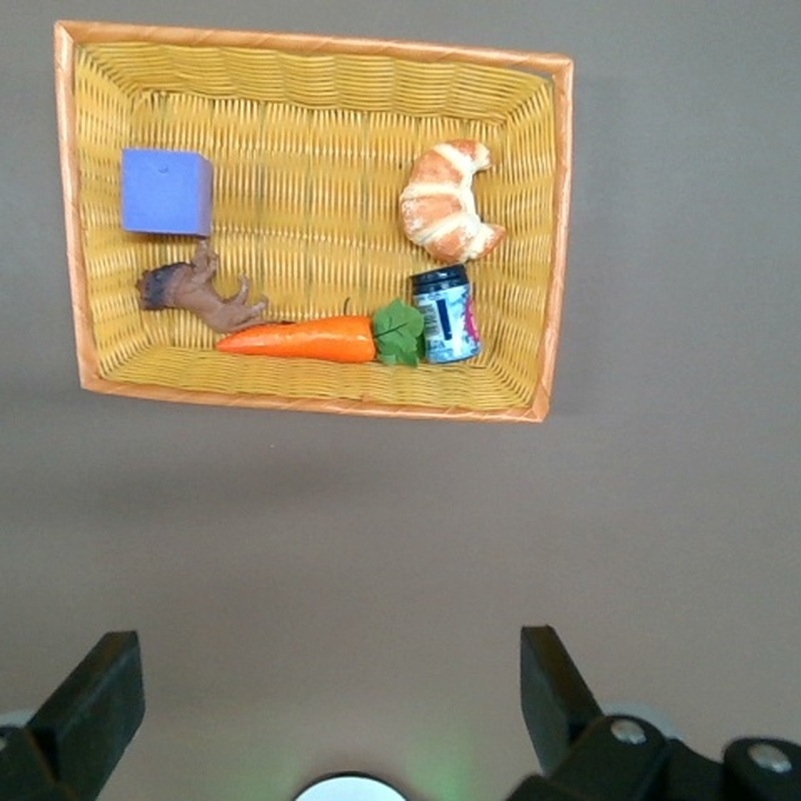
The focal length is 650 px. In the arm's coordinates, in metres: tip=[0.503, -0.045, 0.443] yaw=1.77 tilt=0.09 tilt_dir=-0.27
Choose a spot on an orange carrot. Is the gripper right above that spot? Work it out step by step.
Orange carrot: pixel (341, 337)
Going straight down, the gripper lands at: (378, 380)
Error right in the picture ≈ -0.032 m
Error up in the picture ≈ 0.036 m
Picture right, in the arm's axes = (cos(yaw), sin(yaw)) = (cos(1.77), sin(1.77)) = (-0.198, 0.980)
Picture up, in the arm's axes = (-sin(yaw), cos(yaw)) = (-0.980, -0.198)
Move = error right × picture right + error up × picture up = -0.032 × (-0.198, 0.980) + 0.036 × (-0.980, -0.198) = (-0.029, -0.038) m
New position = tip + move = (0.503, -0.045) + (-0.029, -0.038) = (0.474, -0.083) m
Distance to move = √((-0.029)² + (-0.038)²) = 0.048 m
Lined up (within 0.02 m)? 0.048 ≥ 0.02, so no
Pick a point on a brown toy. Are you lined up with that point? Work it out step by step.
Brown toy: pixel (181, 284)
Going straight down, the gripper lands at: (378, 380)
Error right in the picture ≈ -0.167 m
Error up in the picture ≈ 0.083 m
Picture right, in the arm's axes = (cos(yaw), sin(yaw)) = (cos(1.77), sin(1.77)) = (-0.198, 0.980)
Picture up, in the arm's axes = (-sin(yaw), cos(yaw)) = (-0.980, -0.198)
Move = error right × picture right + error up × picture up = -0.167 × (-0.198, 0.980) + 0.083 × (-0.980, -0.198) = (-0.048, -0.180) m
New position = tip + move = (0.503, -0.045) + (-0.048, -0.180) = (0.455, -0.225) m
Distance to move = √((-0.048)² + (-0.180)²) = 0.186 m
Lined up (within 0.02 m)? 0.186 ≥ 0.02, so no
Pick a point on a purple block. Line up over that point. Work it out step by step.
Purple block: pixel (166, 184)
Going straight down, the gripper lands at: (378, 380)
Error right in the picture ≈ -0.163 m
Error up in the picture ≈ 0.159 m
Picture right, in the arm's axes = (cos(yaw), sin(yaw)) = (cos(1.77), sin(1.77)) = (-0.198, 0.980)
Picture up, in the arm's axes = (-sin(yaw), cos(yaw)) = (-0.980, -0.198)
Move = error right × picture right + error up × picture up = -0.163 × (-0.198, 0.980) + 0.159 × (-0.980, -0.198) = (-0.124, -0.191) m
New position = tip + move = (0.503, -0.045) + (-0.124, -0.191) = (0.379, -0.236) m
Distance to move = √((-0.124)² + (-0.191)²) = 0.228 m
Already lined up (within 0.02 m)? 0.228 ≥ 0.02, so no
